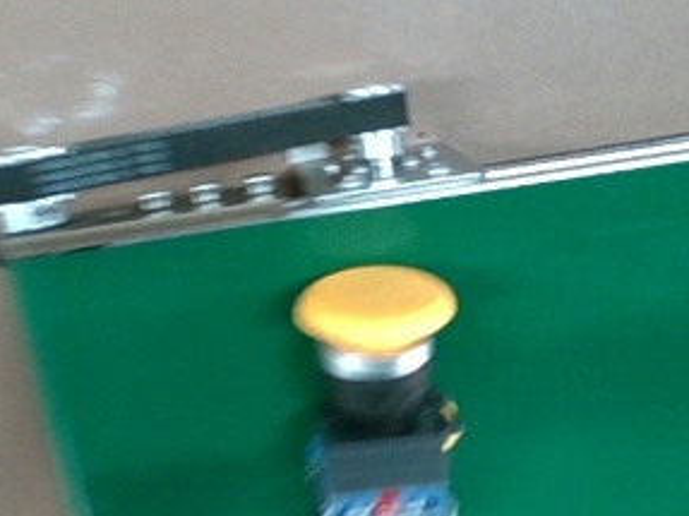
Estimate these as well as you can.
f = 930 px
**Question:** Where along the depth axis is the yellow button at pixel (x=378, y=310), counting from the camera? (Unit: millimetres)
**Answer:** 243 mm

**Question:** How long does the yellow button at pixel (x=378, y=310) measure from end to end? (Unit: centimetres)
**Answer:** 4.3 cm

